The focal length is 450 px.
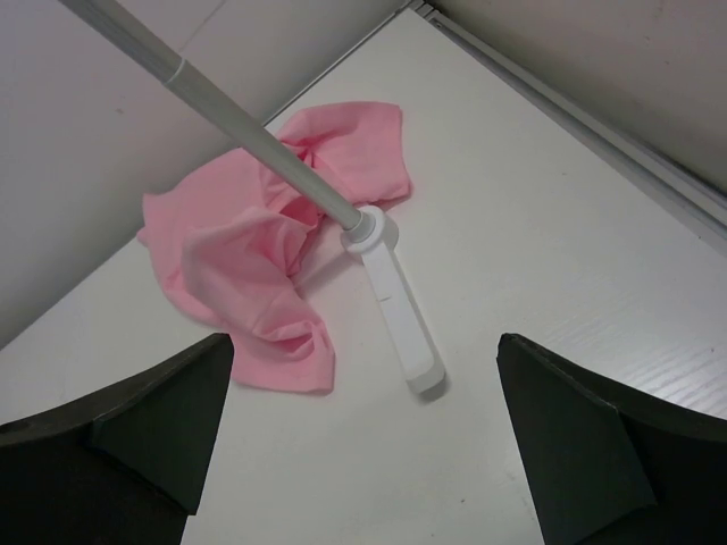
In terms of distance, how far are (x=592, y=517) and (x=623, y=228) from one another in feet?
1.074

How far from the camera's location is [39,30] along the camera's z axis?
57.9 cm

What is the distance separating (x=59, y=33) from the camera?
58.8 centimetres

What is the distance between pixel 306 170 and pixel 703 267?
315mm

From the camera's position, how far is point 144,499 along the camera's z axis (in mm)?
91

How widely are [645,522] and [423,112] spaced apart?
0.518m

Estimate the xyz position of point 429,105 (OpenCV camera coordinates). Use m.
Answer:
(0.069, -0.207, 0.533)

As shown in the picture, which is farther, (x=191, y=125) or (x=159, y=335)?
(x=191, y=125)

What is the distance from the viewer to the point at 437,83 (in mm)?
542

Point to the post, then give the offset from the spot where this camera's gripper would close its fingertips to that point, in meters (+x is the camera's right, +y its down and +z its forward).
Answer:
(244, 130), offset (-0.092, -0.132, 0.183)

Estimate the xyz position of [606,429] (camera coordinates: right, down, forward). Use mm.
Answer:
(43, 28, 82)

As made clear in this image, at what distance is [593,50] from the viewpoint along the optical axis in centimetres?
38.9

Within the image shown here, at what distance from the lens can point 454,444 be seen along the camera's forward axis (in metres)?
0.351

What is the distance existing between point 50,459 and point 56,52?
0.740 m

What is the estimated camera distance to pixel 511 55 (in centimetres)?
53.3

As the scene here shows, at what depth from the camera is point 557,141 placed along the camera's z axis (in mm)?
426

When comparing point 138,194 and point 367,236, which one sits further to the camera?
point 138,194

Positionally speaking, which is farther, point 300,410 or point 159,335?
point 159,335
